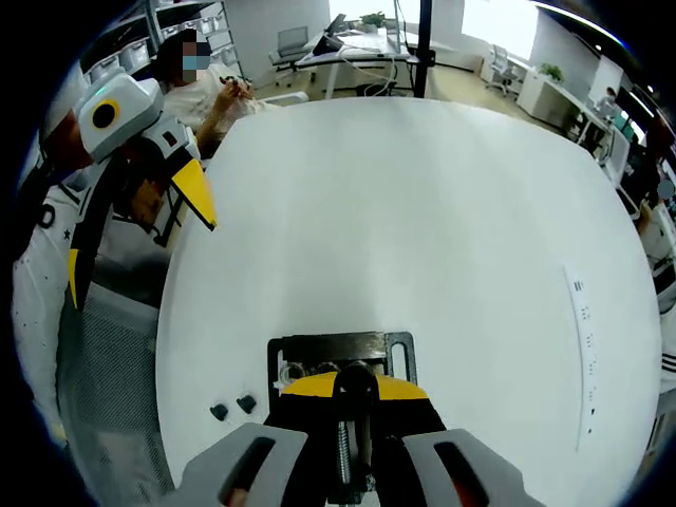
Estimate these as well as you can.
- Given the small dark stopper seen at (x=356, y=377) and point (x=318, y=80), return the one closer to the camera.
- The small dark stopper seen at (x=356, y=377)
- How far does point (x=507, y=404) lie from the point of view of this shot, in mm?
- 160 millimeters
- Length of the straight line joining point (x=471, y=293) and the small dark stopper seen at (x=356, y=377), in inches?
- 6.6 inches
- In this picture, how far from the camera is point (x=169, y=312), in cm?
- 22.6 centimeters
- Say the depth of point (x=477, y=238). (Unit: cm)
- 24.2 centimeters
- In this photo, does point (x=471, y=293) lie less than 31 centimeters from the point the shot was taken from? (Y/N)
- Y
